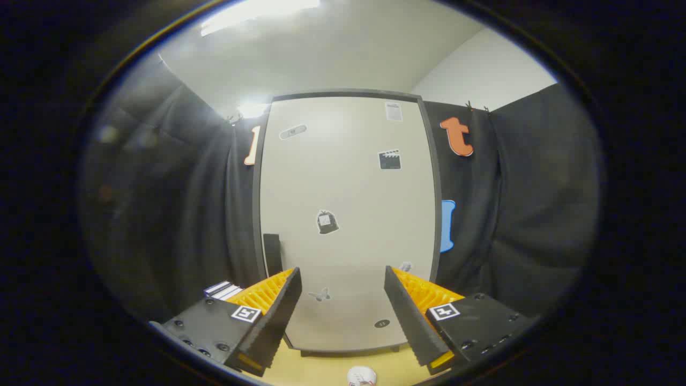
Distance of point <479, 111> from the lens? 66.0 cm
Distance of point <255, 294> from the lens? 8.8 cm
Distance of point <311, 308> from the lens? 29.0 cm
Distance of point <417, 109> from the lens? 32.4 cm
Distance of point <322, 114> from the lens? 32.2 cm
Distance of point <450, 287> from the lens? 70.8 cm
